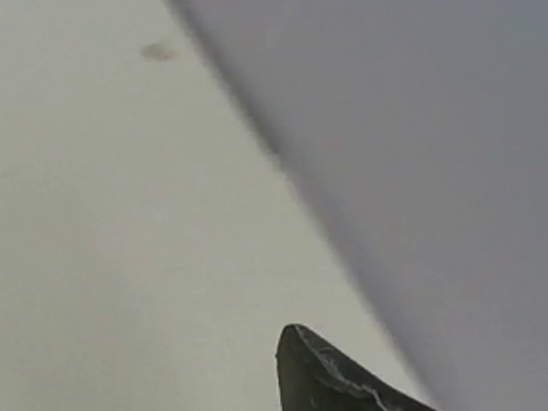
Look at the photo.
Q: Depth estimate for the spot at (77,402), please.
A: It's 52.8 centimeters away.
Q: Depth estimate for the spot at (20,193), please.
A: It's 60.9 centimeters away.
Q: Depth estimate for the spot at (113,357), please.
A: It's 56.2 centimeters away.
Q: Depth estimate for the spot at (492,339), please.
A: It's 62.5 centimeters away.
